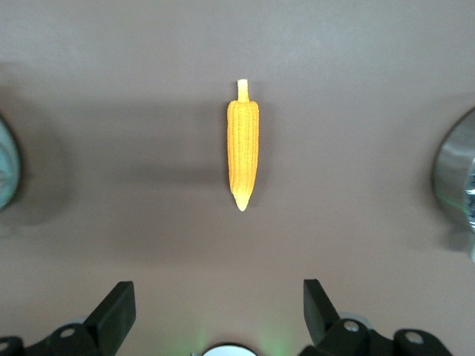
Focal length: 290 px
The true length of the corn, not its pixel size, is 213 mm.
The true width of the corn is 49 mm.
